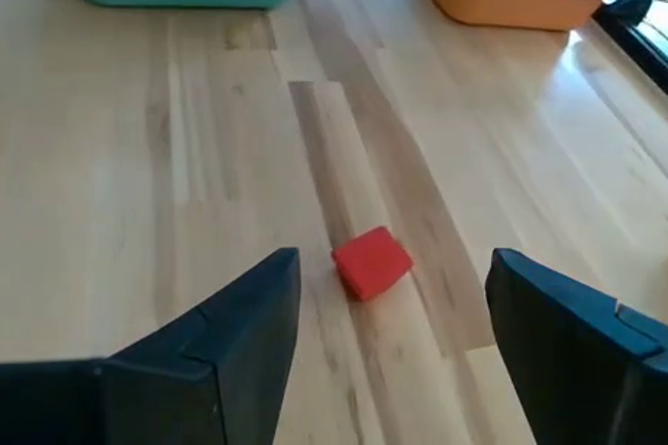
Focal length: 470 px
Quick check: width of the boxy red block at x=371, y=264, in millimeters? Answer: Something like 39 millimeters.
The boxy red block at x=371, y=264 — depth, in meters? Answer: The depth is 0.258 meters.
